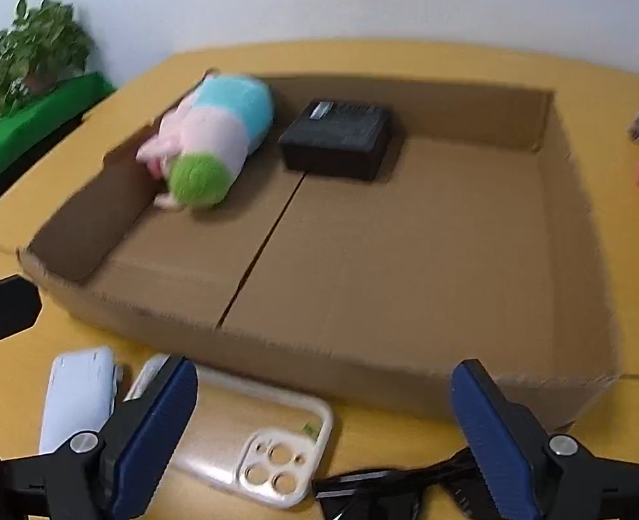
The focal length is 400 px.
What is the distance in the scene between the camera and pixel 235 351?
22.5 centimetres

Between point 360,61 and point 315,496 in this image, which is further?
point 360,61

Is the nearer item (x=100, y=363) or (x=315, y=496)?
(x=315, y=496)

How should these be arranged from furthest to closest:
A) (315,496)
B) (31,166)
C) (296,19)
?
(31,166), (296,19), (315,496)

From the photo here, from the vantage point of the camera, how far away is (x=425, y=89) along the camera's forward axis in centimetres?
41.2

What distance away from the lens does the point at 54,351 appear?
0.310 metres

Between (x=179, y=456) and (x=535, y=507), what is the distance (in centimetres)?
24.1

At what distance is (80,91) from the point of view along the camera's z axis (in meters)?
1.076

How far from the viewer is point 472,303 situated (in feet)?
0.954

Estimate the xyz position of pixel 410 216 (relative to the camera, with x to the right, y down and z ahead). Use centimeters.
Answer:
(8.5, -4.0, 36.8)

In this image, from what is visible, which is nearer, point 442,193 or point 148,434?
point 148,434

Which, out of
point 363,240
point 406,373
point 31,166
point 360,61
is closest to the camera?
point 406,373

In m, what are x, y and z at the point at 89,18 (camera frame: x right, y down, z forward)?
(-0.753, -0.780, 0.971)

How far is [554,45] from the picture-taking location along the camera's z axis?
2.322 feet

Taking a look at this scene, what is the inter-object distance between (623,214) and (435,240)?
230 millimetres

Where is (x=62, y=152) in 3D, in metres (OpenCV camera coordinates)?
(-0.493, -0.204, 0.635)

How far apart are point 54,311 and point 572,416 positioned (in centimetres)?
45.0

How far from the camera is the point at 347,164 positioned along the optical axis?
40.2 cm

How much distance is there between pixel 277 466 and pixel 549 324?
22.0cm

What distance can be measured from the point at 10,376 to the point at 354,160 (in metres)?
0.412

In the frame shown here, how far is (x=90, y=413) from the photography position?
0.776 ft

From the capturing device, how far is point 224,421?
25.4 centimetres

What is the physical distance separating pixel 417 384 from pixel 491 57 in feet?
2.528
